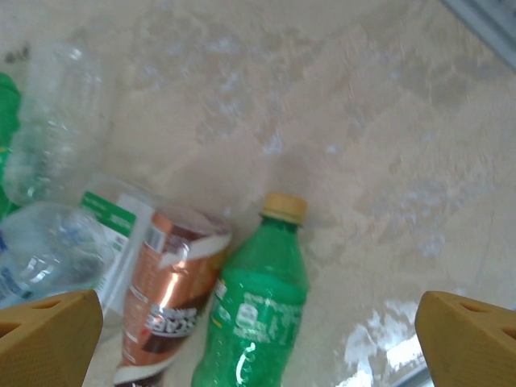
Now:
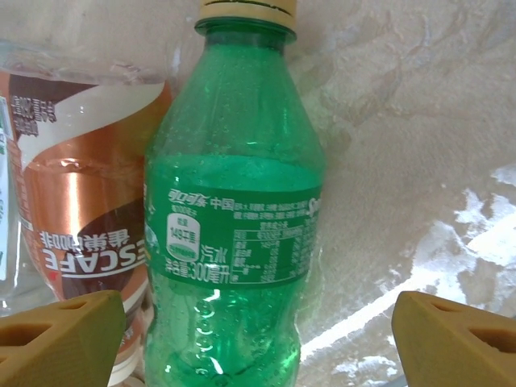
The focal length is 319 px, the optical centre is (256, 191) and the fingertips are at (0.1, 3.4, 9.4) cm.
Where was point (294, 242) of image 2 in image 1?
[295, 325]
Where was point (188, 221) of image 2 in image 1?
[251, 308]
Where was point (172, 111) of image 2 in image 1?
[242, 252]
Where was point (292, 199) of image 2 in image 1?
[297, 303]
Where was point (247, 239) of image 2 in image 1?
[277, 321]
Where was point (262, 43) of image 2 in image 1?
[287, 229]
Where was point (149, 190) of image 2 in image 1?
[229, 290]
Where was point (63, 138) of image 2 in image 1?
[186, 258]
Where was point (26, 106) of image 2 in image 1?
[176, 240]
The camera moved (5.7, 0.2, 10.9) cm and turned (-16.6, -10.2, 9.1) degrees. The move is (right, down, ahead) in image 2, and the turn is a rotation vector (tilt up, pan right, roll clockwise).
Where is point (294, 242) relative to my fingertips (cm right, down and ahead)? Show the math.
Match in image 1: (295, 325)
Lens distortion: small
Without the rotation = (295, 325) rotated by (16.6, 10.2, -9.1) degrees = (363, 217)
Parallax in x = 363 - 294 = 69 px
Pixels from centre = 363 - 256 = 107 px
Depth = (focal length · move right - pixels from centre · move ahead) / parallax = (319 · 5.7 - 107 · 10.9) / 69 = (1818.3 - 1166.3) / 69 = 652 / 69 = 9.4 cm
Right of the camera = (x - centre x) · depth / focal length = (294 - 256) · 9.4 / 319 = 1.1 cm
Down from the camera = (y - centre y) · depth / focal length = (242 - 191) · 9.4 / 319 = 1.5 cm
From the fingertips = (right, down, depth) - fingertips = (1.1, 1.5, 9.4) - (0.1, 3.4, 9.4) = (1.0, -1.9, 0.0) cm
Is that point where the fingertips would close? maybe
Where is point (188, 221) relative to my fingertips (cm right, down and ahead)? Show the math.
Match in image 1: (251, 308)
Lens distortion: small
Without the rotation = (251, 308) rotated by (16.6, 10.2, -9.1) degrees = (318, 207)
Parallax in x = 318 - 188 = 130 px
Pixels from centre = 318 - 256 = 62 px
Depth = (focal length · move right - pixels from centre · move ahead) / parallax = (319 · 5.7 - 62 · 10.9) / 130 = (1818.3 - 675.8) / 130 = 1142.5 / 130 = 8.8 cm
Right of the camera = (x - centre x) · depth / focal length = (188 - 256) · 8.8 / 319 = -1.9 cm
Down from the camera = (y - centre y) · depth / focal length = (221 - 191) · 8.8 / 319 = 0.8 cm
From the fingertips = (right, down, depth) - fingertips = (-1.9, 0.8, 8.8) - (0.1, 3.4, 9.4) = (-2.0, -2.6, -0.6) cm
Is that point where the fingertips would close? no
